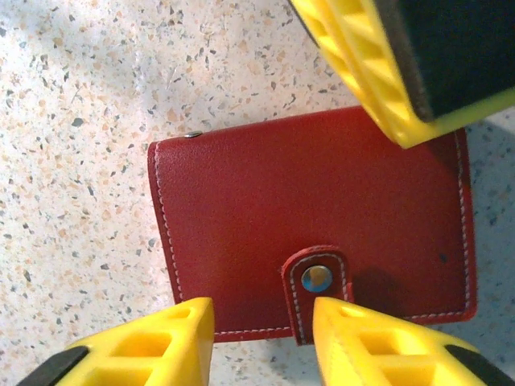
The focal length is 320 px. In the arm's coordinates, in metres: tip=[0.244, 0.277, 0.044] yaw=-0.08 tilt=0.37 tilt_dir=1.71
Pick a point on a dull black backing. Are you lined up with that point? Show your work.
Dull black backing: pixel (451, 48)
Spot straight below the gripper: (266, 292)
Gap right in the picture ≈ 0.029 m
Gap up in the picture ≈ 0.059 m
Picture right, in the arm's axes = (cos(yaw), sin(yaw)) = (cos(-0.08), sin(-0.08)) = (0.997, -0.080)
Picture up, in the arm's axes = (-sin(yaw), cos(yaw)) = (0.080, 0.997)
Move = gap right × picture right + gap up × picture up = 0.029 × (0.997, -0.080) + 0.059 × (0.080, 0.997) = (0.034, 0.057) m
Target = tip + move = (0.244, 0.277) + (0.034, 0.057) = (0.278, 0.334) m
Distance to move = √(0.034² + 0.057²) = 0.066 m
Lined up (within 0.02 m)? 0.066 ≥ 0.02, so no
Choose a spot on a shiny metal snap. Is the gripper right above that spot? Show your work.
Shiny metal snap: pixel (315, 278)
Spot straight below the gripper: (266, 292)
Gap right in the picture ≈ 0.016 m
Gap up in the picture ≈ 0.005 m
Picture right, in the arm's axes = (cos(yaw), sin(yaw)) = (cos(-0.08), sin(-0.08)) = (0.997, -0.080)
Picture up, in the arm's axes = (-sin(yaw), cos(yaw)) = (0.080, 0.997)
Move = gap right × picture right + gap up × picture up = 0.016 × (0.997, -0.080) + 0.005 × (0.080, 0.997) = (0.016, 0.004) m
Target = tip + move = (0.244, 0.277) + (0.016, 0.004) = (0.260, 0.281) m
Distance to move = √(0.016² + 0.004²) = 0.016 m
Lined up (within 0.02 m)? 0.016 < 0.02, so yes
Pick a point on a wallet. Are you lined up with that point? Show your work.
Wallet: pixel (306, 218)
Spot straight below the gripper: (266, 292)
Gap right in the picture ≈ 0.013 m
Gap up in the picture ≈ 0.025 m
Picture right, in the arm's axes = (cos(yaw), sin(yaw)) = (cos(-0.08), sin(-0.08)) = (0.997, -0.080)
Picture up, in the arm's axes = (-sin(yaw), cos(yaw)) = (0.080, 0.997)
Move = gap right × picture right + gap up × picture up = 0.013 × (0.997, -0.080) + 0.025 × (0.080, 0.997) = (0.015, 0.024) m
Target = tip + move = (0.244, 0.277) + (0.015, 0.024) = (0.259, 0.301) m
Distance to move = √(0.015² + 0.024²) = 0.028 m
Lined up (within 0.02 m)? 0.028 ≥ 0.02, so no
